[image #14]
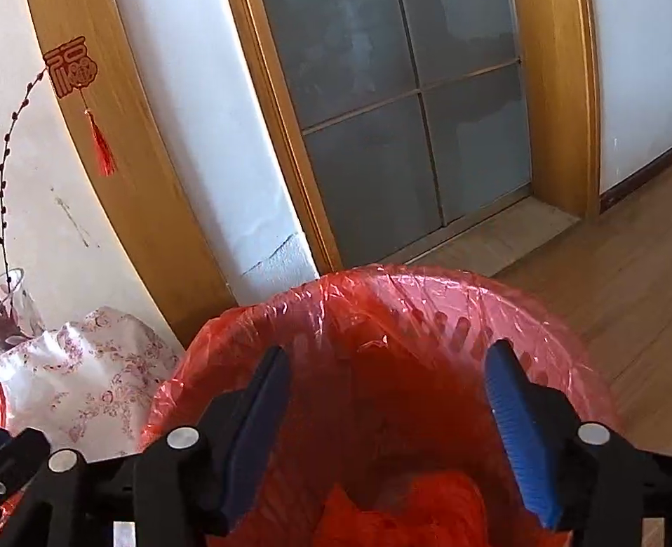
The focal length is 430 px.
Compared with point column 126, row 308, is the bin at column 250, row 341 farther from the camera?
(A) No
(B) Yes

A

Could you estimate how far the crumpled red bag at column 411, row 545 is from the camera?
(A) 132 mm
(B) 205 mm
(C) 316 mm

C

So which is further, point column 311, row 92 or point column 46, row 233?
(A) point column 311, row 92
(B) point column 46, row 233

A

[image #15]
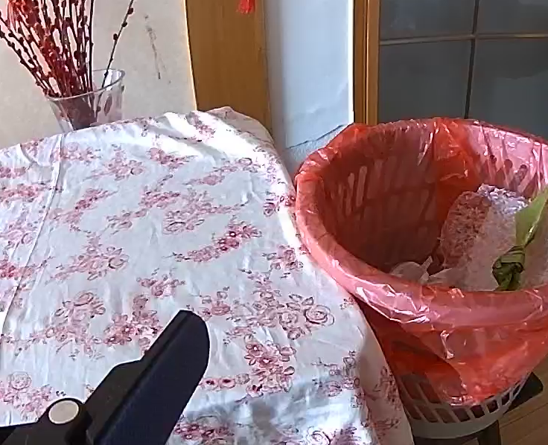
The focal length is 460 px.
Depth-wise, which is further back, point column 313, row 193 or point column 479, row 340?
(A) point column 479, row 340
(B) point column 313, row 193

B

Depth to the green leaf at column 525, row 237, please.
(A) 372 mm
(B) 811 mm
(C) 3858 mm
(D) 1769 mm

A

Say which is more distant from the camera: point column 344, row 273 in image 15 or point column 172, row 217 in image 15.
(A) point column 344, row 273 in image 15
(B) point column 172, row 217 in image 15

B

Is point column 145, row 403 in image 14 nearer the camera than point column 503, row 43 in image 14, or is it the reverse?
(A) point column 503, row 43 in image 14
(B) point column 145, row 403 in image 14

B

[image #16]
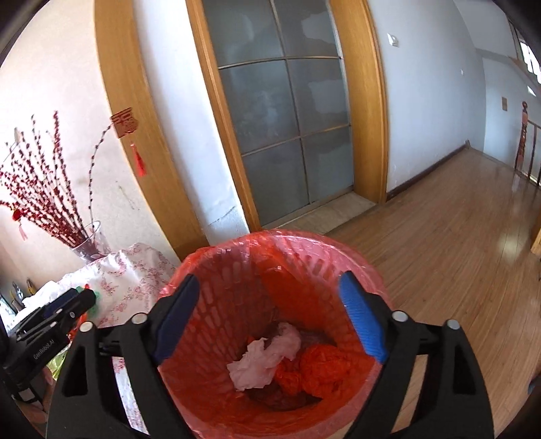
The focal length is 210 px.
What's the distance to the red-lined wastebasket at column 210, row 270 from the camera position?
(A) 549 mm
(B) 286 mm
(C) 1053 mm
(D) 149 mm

B

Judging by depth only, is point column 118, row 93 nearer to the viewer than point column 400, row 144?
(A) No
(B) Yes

B

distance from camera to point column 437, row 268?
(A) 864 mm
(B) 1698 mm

A

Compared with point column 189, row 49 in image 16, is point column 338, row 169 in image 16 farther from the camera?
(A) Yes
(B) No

A

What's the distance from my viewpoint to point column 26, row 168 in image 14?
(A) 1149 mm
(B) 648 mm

B

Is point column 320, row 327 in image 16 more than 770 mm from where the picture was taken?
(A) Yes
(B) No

B

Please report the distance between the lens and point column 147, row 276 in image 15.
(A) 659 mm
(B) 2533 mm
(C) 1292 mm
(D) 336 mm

D

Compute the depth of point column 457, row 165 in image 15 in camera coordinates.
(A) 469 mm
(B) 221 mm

A

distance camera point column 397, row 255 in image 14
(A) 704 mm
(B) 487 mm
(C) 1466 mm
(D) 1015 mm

C

